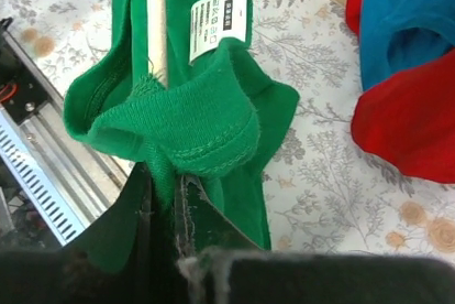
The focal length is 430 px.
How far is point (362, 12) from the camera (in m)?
0.59
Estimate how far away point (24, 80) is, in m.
0.71
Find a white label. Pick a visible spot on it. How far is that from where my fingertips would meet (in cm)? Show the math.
Where the fingertips would meet: at (163, 159), depth ~ 14.9 cm
White label: at (219, 17), depth ~ 17.6 cm
Ahead = object depth - fingertip depth = 17.6 - 14.9 = 2.7 cm
Right of the fingertips ~ 2.3 cm
Down from the fingertips ~ -5.4 cm
Straight-line distance = sqrt(ahead**2 + right**2 + down**2) = sqrt(2.7**2 + 2.3**2 + (-5.4)**2) = 6.5 cm
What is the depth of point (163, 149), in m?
0.12
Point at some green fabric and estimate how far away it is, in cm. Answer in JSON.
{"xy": [219, 122], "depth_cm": 12.2}
